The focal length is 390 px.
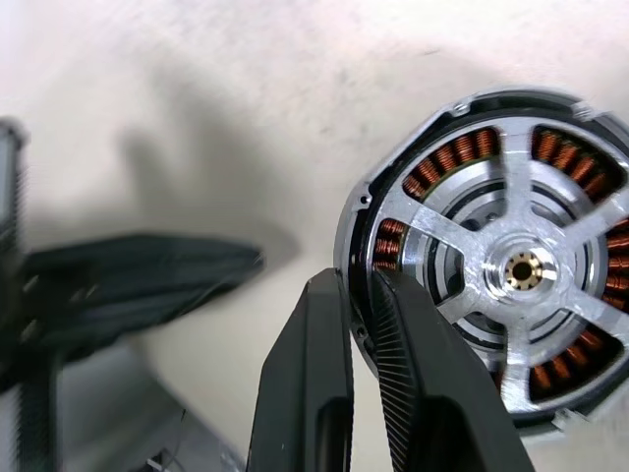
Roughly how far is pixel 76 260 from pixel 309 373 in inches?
3.47

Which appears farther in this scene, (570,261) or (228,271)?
(228,271)

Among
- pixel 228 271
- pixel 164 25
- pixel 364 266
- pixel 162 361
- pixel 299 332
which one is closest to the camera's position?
pixel 299 332

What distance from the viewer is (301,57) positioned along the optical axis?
0.549 feet

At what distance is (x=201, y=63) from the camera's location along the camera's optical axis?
17.6cm

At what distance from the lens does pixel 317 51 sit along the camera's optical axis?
0.546ft

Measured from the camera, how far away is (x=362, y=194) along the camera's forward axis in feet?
0.322

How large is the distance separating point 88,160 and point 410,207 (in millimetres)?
153

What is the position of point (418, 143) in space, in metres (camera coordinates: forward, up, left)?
(0.097, 0.024, -0.027)

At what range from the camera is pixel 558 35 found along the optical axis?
142mm

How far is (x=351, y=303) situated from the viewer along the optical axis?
0.099 m

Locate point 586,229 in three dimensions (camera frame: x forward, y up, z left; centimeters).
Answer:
(8.8, 0.2, -6.3)

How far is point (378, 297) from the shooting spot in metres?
0.085

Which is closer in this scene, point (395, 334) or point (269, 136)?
point (395, 334)

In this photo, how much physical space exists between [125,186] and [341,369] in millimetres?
146

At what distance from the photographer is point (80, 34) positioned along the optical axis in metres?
0.192

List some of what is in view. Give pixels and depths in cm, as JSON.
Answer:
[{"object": "round motor housing", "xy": [393, 246], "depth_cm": 9.9}, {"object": "silver spoked rotor", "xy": [521, 266], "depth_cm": 8.9}]

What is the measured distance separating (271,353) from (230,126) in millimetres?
124
